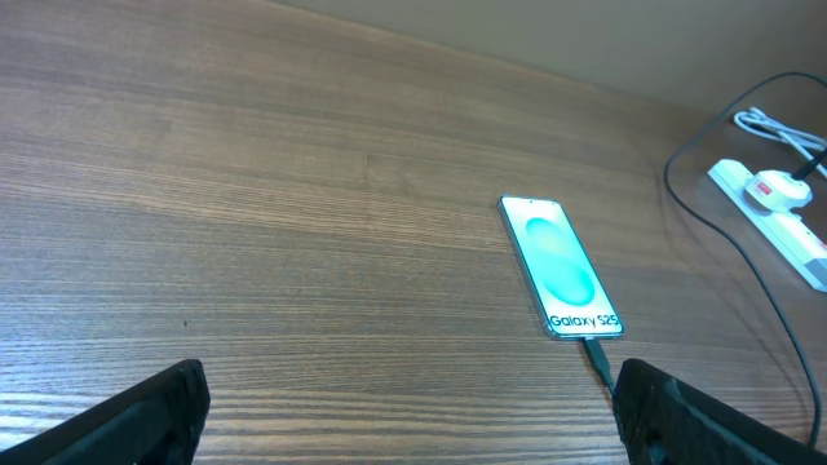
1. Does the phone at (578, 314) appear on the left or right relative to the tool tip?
Looks like right.
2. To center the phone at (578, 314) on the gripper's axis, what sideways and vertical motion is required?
You'd move 0.128 m to the right and 0.128 m down.
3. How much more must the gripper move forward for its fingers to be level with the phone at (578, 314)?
I'd say 0.195 m.
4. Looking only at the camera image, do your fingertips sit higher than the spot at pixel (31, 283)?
No.
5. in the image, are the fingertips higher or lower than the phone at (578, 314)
The fingertips are lower in the image.
